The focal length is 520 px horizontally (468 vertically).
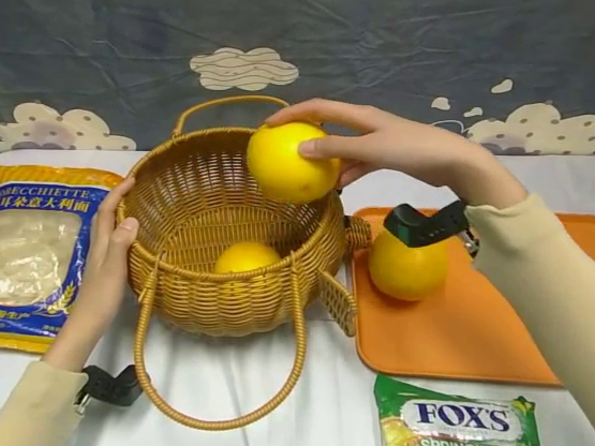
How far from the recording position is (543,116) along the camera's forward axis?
654 mm

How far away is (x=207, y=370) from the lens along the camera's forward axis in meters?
0.511

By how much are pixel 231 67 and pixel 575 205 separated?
438 millimetres

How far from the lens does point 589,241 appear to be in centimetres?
60.2

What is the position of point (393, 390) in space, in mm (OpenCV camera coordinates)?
(85, 166, 497)

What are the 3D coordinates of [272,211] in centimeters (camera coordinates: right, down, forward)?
(-3.0, -1.5, 62.1)

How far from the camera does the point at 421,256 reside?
1.717 ft

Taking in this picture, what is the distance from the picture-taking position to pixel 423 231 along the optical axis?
1.274 feet

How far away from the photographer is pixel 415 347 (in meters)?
0.532

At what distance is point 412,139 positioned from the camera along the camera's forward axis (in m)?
0.370

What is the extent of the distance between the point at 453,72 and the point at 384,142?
10.83 inches

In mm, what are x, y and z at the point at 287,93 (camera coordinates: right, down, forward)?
(-12, -173, 611)

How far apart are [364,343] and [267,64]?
353 millimetres

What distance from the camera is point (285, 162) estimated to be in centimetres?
40.2

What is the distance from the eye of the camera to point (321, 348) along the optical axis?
52.8 centimetres

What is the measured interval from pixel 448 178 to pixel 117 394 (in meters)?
0.325
